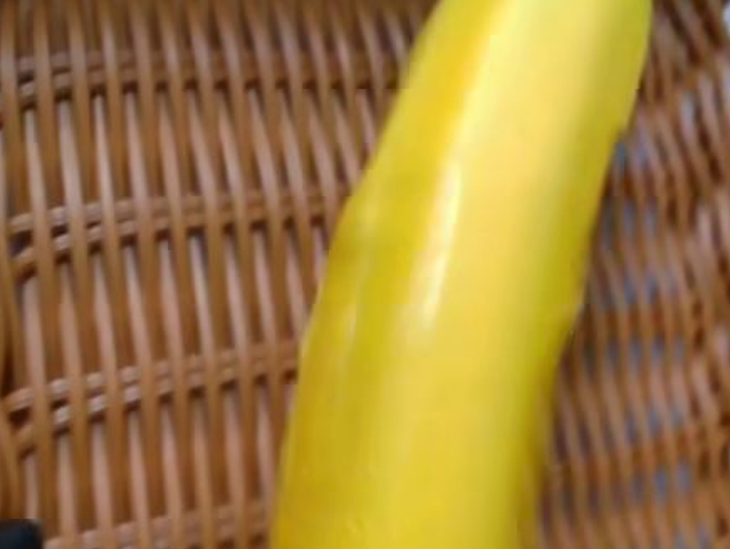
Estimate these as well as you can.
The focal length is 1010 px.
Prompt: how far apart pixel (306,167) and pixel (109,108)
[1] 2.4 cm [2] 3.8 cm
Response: 2

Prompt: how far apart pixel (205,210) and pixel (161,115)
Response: 1.9 cm

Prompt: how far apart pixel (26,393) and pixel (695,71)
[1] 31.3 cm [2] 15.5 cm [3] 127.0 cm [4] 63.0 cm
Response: 2

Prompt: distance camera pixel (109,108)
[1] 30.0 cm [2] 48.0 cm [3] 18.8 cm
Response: 3

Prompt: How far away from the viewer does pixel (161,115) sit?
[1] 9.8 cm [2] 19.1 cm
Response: 2

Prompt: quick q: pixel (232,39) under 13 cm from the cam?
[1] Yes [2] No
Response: 2

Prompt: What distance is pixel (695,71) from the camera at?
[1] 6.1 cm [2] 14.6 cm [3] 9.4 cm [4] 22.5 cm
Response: 4

